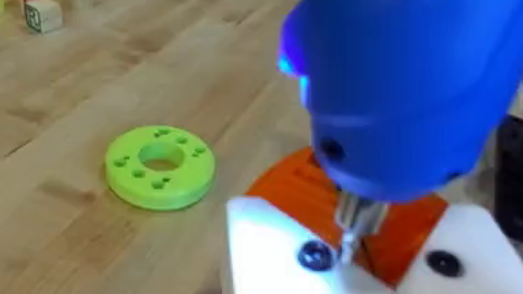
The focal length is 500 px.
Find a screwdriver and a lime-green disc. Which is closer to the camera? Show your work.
Screwdriver: pixel (416, 34), depth ~ 8.8 cm
Lime-green disc: pixel (161, 168), depth ~ 41.9 cm
Depths: 8.8 < 41.9
Answer: screwdriver
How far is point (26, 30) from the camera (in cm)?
59.0
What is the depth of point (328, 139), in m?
0.111
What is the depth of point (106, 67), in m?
0.543
